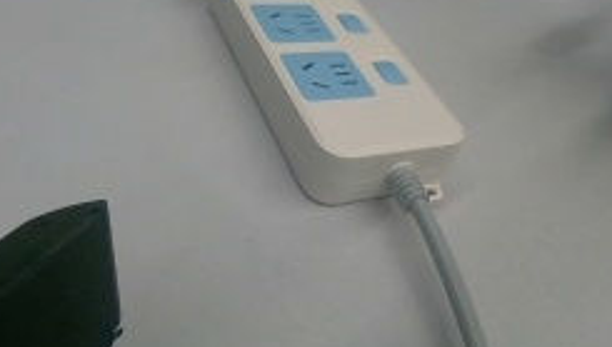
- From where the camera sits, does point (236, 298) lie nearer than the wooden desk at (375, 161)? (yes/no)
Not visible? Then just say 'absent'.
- absent
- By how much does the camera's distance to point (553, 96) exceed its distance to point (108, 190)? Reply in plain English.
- Depth difference is 12.1 centimeters.
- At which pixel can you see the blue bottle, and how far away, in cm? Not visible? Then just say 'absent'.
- absent
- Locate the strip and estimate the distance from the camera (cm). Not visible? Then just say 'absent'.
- (330, 71), 24.0 centimeters
